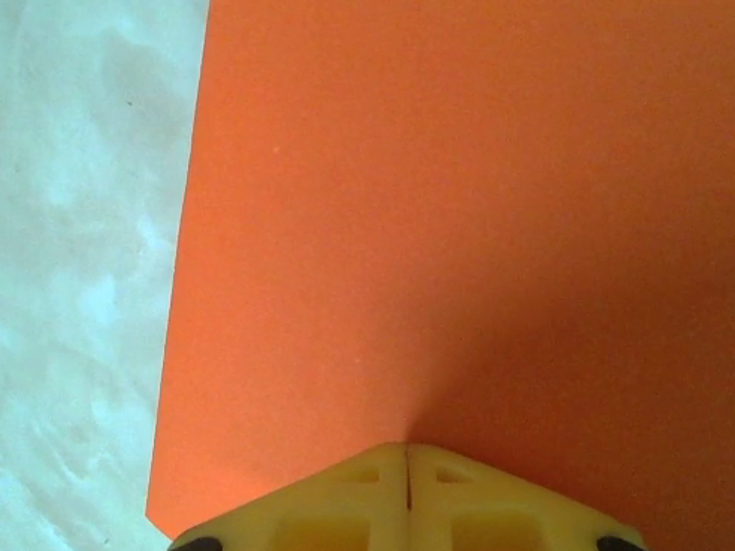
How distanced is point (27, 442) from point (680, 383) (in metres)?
0.149

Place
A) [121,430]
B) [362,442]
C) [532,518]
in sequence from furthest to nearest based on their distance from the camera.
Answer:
[121,430] > [362,442] > [532,518]

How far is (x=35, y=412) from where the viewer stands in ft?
0.480

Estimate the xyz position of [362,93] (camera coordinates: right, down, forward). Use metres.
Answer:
(-0.001, -0.027, 0.085)

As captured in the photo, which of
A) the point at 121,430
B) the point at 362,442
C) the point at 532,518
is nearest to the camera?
the point at 532,518

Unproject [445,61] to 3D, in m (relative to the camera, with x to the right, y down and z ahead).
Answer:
(0.011, -0.029, 0.078)

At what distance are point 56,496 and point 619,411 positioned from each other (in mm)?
136

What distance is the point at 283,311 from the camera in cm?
10.1

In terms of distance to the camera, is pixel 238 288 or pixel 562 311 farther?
pixel 238 288

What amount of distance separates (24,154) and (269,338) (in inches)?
2.82

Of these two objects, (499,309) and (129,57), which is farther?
(129,57)

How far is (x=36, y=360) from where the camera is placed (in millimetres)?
142

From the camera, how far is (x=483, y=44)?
0.075 meters

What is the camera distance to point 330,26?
8.5cm

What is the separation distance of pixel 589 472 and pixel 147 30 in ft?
0.332

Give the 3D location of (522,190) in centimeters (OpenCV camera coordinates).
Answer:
(2.0, -1.1, 7.6)

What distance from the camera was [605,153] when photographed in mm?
70

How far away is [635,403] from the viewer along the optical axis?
0.074 m

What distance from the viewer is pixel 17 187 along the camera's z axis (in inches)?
5.20

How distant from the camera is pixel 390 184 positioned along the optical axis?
8.6 cm

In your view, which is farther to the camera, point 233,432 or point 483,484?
point 233,432
